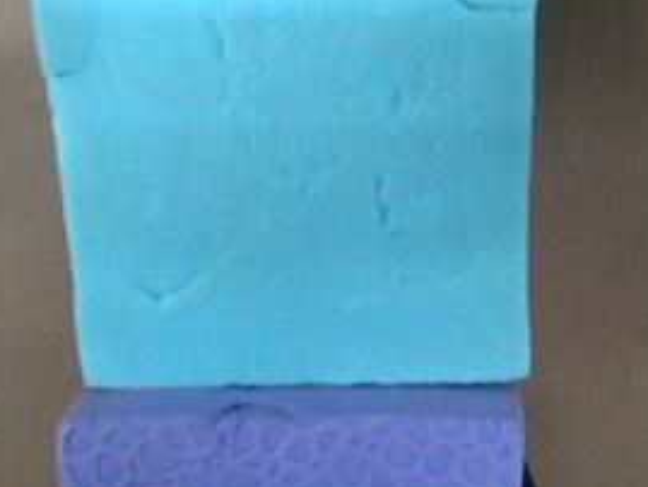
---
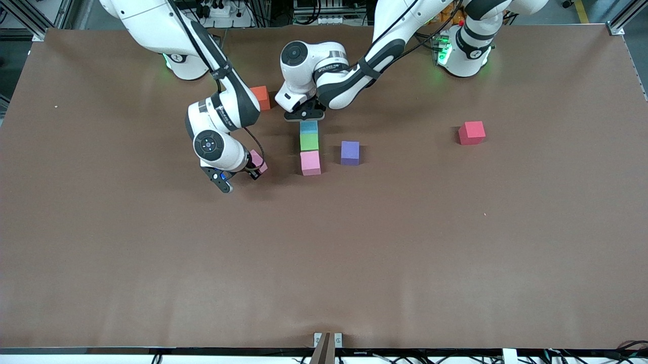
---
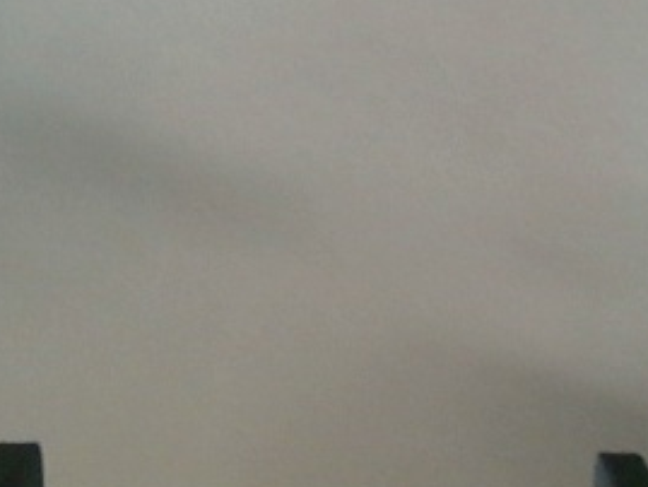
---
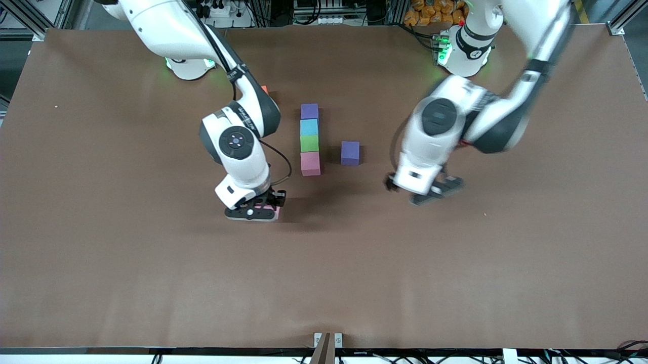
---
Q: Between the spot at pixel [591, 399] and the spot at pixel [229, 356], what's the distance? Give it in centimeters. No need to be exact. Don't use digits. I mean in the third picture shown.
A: fourteen centimetres
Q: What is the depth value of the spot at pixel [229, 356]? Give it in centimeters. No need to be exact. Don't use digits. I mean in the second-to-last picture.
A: thirty-eight centimetres
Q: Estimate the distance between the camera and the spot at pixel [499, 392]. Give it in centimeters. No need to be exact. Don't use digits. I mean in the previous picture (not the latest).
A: thirty-seven centimetres
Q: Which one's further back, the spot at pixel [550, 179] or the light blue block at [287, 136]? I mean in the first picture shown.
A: the spot at pixel [550, 179]
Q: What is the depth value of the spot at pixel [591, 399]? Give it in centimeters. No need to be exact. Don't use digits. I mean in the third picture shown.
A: thirty-six centimetres
